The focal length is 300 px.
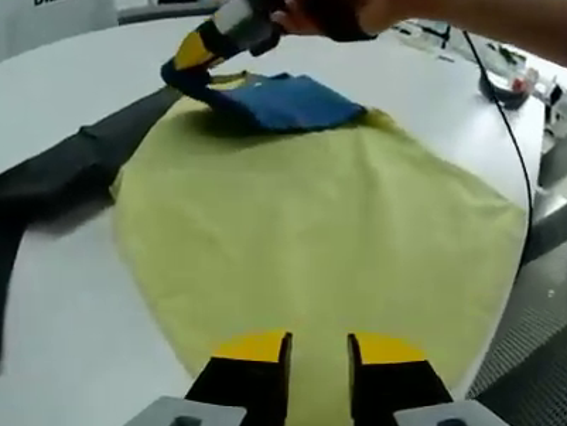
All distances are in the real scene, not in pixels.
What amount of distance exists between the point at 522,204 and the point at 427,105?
0.896 feet

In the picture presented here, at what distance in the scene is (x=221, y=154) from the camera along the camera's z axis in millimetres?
266

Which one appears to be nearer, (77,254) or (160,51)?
(77,254)

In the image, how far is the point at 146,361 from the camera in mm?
131

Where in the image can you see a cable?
(504, 118)

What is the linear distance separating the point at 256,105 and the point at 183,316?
266 millimetres

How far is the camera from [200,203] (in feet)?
0.716

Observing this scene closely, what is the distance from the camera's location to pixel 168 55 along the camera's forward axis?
0.493m

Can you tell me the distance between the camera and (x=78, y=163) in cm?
22.9

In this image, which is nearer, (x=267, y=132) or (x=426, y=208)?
(x=426, y=208)

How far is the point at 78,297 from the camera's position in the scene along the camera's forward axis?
0.482ft

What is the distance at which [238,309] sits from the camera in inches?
6.39

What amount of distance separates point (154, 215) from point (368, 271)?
0.503 ft

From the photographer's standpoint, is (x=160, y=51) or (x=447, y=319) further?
(x=160, y=51)

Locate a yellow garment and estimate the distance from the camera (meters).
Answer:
[311, 217], 0.224 meters

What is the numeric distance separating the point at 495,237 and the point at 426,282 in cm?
11.4

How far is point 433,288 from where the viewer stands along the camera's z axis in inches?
7.38

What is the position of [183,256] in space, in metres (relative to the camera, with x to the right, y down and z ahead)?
(-0.064, 0.028, 0.182)

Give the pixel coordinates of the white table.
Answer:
(71, 344)

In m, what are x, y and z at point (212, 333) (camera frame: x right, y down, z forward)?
(-0.039, 0.064, 0.150)
